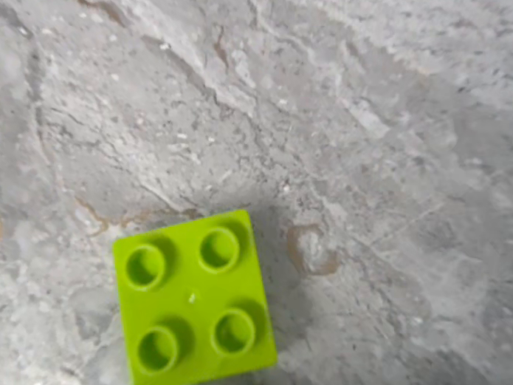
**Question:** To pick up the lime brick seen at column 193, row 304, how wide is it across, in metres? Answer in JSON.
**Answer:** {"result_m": 0.030}

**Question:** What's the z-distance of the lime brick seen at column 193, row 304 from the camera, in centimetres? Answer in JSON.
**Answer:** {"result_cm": 10.4}

